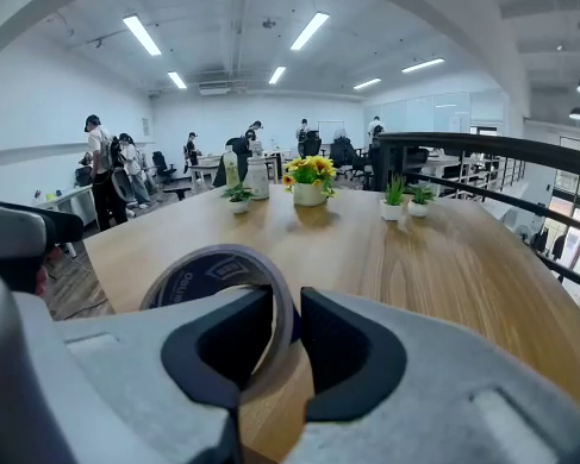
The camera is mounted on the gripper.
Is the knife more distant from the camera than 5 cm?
I'd need a view that shows the knife, and this one doesn't.
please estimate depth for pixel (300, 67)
383 cm
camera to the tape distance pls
12 cm
